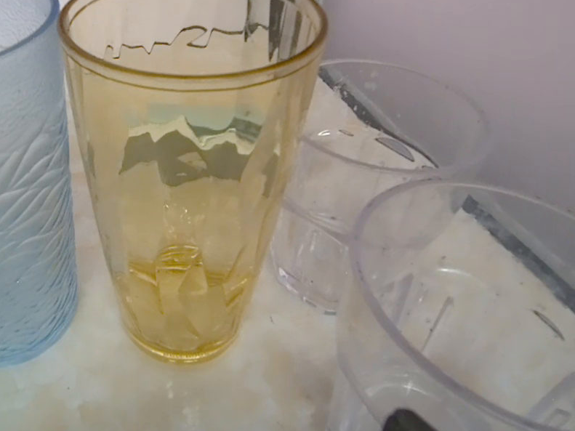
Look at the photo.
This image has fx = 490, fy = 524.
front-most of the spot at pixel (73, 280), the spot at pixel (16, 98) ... spot at pixel (16, 98)
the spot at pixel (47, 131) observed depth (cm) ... 14.4
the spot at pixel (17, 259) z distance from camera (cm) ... 16.2
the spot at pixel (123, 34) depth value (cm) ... 17.0
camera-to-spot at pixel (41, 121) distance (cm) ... 13.8
